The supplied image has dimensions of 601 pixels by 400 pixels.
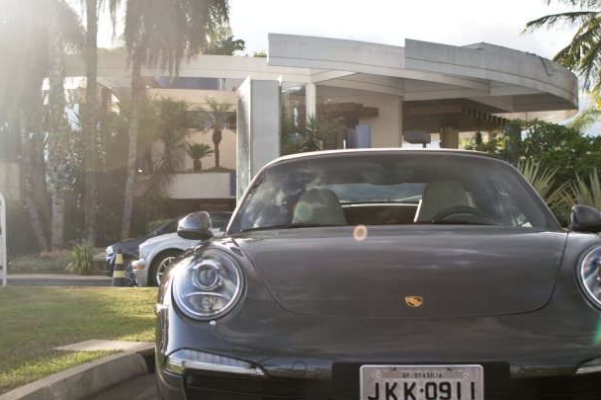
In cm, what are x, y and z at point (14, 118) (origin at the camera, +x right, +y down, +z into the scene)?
(-949, -272, 3042)

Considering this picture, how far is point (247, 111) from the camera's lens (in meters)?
17.2

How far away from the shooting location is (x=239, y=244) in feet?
13.1

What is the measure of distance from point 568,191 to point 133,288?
1055 centimetres

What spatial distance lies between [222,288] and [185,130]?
31288mm

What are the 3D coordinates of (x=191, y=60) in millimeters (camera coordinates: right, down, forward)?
(-3677, -4690, 31285)

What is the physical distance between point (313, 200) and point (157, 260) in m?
10.7

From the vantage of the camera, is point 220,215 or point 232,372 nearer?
point 232,372

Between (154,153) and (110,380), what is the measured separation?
2827 cm

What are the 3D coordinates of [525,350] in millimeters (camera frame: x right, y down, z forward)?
(753, 505, 3269)

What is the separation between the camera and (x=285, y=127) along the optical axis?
95.8 ft

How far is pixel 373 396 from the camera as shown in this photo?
3200 millimetres

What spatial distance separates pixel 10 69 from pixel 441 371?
84.9 ft

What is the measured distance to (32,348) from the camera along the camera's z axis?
6.85 metres

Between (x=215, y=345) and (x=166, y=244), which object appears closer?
(x=215, y=345)

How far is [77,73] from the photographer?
105 ft

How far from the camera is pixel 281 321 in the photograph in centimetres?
340

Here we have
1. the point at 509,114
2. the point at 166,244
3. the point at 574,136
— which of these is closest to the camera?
the point at 166,244

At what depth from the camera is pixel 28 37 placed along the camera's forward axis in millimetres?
26677

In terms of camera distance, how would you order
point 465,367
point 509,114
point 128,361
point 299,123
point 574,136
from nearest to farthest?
1. point 465,367
2. point 128,361
3. point 574,136
4. point 299,123
5. point 509,114

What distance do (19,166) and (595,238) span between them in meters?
29.8

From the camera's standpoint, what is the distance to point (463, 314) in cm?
340

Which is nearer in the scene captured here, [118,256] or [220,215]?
[220,215]
